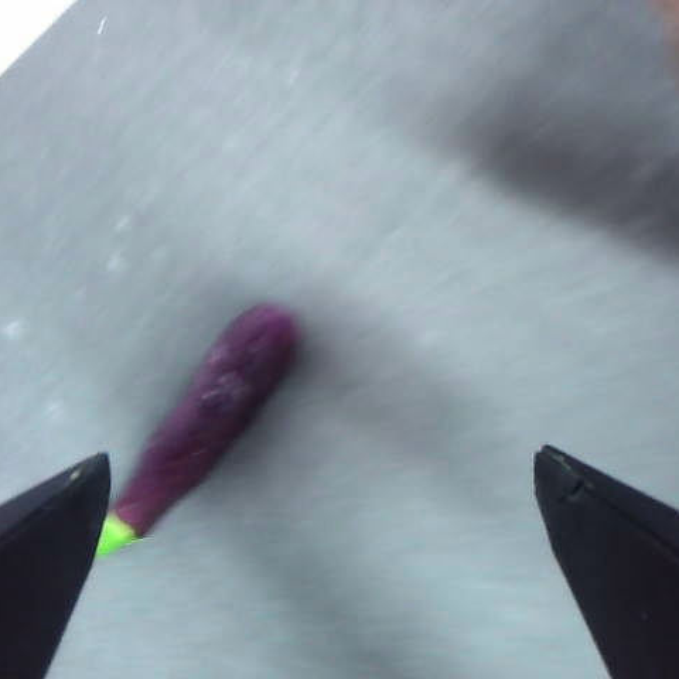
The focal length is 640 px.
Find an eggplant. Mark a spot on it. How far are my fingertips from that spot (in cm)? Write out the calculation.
Where the fingertips would meet: at (322, 470), depth ≈ 13.3 cm
Eggplant: at (207, 416), depth ≈ 34.6 cm
Forward = object depth − fingertip depth = 34.6 − 13.3 = 21.3 cm
Right of the fingertips ≈ -6.2 cm
Down from the fingertips ≈ 1.4 cm
Total distance = √(forward² + right² + down²) = √(21.3² + (-6.2)² + 1.4²) = 22.2 cm
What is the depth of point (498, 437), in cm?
33.5
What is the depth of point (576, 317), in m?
0.346
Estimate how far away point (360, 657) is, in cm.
31.6
